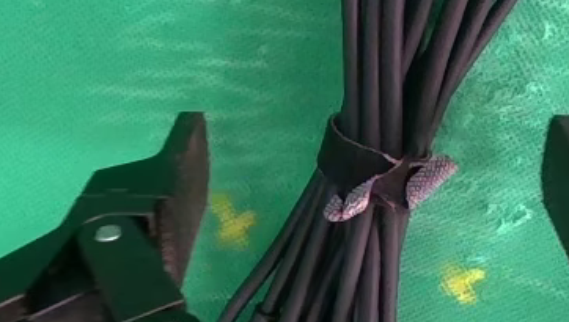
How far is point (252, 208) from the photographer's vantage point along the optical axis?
0.591 ft

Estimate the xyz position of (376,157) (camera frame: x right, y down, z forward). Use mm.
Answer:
(19, -1, 140)

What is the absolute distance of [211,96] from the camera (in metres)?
0.171

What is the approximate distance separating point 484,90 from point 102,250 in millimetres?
96

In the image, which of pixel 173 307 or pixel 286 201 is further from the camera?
pixel 286 201

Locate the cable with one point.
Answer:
(434, 7)

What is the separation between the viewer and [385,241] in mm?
153

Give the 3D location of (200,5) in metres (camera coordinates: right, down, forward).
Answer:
(-0.020, -0.037, 0.163)

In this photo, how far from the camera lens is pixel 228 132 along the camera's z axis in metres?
0.173

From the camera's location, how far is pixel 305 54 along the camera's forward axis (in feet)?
0.536

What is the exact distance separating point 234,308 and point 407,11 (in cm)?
9.1

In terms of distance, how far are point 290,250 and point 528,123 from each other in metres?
0.065

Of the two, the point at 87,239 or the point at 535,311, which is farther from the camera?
the point at 535,311

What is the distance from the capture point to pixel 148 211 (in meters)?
0.124

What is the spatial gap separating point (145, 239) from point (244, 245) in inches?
2.80

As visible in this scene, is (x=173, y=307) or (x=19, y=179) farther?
(x=19, y=179)

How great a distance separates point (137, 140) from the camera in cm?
17.8

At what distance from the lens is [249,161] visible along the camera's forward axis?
175 mm
